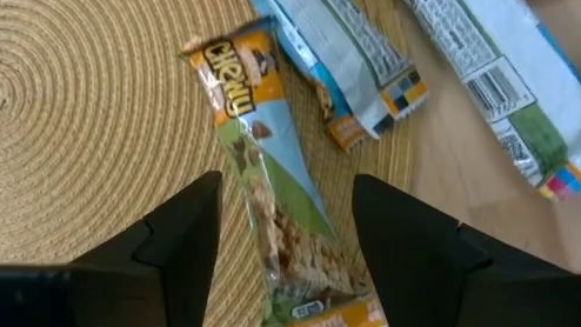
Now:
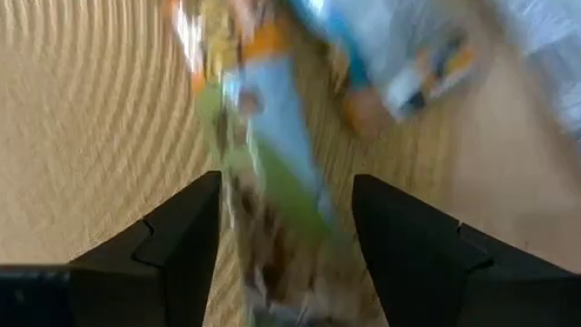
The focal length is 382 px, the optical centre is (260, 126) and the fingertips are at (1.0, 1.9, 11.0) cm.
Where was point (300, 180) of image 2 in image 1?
[300, 187]
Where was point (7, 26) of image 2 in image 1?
[67, 80]
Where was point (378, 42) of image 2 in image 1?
[354, 80]
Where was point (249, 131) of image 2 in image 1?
[261, 152]
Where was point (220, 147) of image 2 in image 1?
[239, 165]
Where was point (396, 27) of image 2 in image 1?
[367, 68]
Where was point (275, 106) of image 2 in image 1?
[279, 132]
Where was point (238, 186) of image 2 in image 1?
[254, 194]
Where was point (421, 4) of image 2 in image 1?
[385, 49]
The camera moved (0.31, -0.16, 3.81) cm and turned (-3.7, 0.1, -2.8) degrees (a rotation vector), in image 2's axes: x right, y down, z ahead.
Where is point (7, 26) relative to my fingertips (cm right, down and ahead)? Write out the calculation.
Same point in image 1: (67, 80)
Lens distortion: small
Corrected for the turn = (67, 80) rotated by (3.7, -0.1, 2.8) degrees = (67, 45)
Disparity in x = 67 - 7 = 60 px
Pixels from centre = 67 - 260 = -193 px
Depth = (focal length * move right - pixels from centre * move ahead) / disparity = (382 * 0.31 - (-193) * 3.81) / 60 = (118.42 - (-735.33)) / 60 = 853.75 / 60 = 14.2 cm
Right of the camera = (x - centre x) * depth / focal length = (7 - 260) * 14.2 / 382 = -9.4 cm
Down from the camera = (y - centre y) * depth / focal length = (26 - 126) * 14.2 / 382 = -3.7 cm
From the fingertips = (right, down, depth) - fingertips = (-9.4, -3.7, 14.2) - (1.0, 1.9, 11.0) = (-10.4, -5.6, 3.2) cm
Would the fingertips close on that exact spot? no
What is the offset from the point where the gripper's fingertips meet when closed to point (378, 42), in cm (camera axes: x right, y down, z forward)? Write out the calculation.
Same point in image 1: (354, 80)
Lens distortion: small
Corrected for the turn = (354, 80) rotated by (3.7, -0.1, 2.8) degrees = (357, 59)
Disparity in x = 357 - 378 = -21 px
Pixels from centre = 357 - 260 = 97 px
Depth = (focal length * move right - pixels from centre * move ahead) / disparity = (382 * 0.31 - 97 * 3.81) / (-21) = (118.42 - 369.57) / (-21) = -251.15 / (-21) = 12.0 cm
Right of the camera = (x - centre x) * depth / focal length = (378 - 260) * 12.0 / 382 = 3.7 cm
Down from the camera = (y - centre y) * depth / focal length = (42 - 126) * 12.0 / 382 = -2.6 cm
From the fingertips = (right, down, depth) - fingertips = (3.7, -2.6, 12.0) - (1.0, 1.9, 11.0) = (2.7, -4.5, 1.0) cm
Would the fingertips close on that exact spot? no
